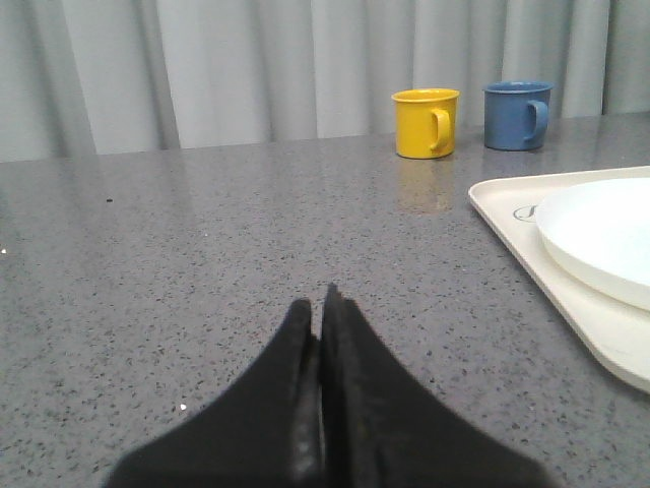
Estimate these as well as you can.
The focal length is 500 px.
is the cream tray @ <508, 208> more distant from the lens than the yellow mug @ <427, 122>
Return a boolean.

False

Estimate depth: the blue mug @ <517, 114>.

54.7cm

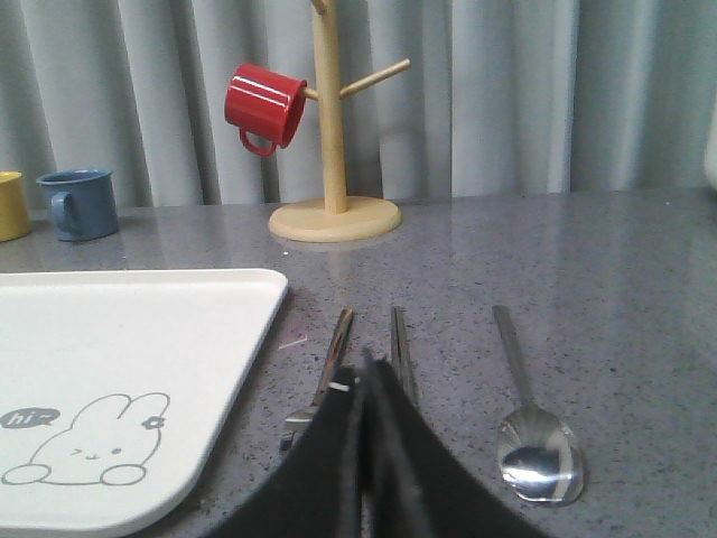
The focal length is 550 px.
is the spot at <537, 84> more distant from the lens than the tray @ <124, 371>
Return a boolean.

True

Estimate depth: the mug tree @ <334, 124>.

59.2cm

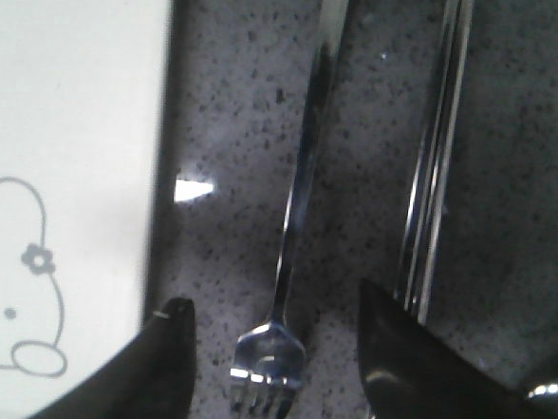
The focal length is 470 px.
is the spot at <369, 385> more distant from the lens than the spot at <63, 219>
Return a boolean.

False

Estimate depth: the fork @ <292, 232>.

16.2cm

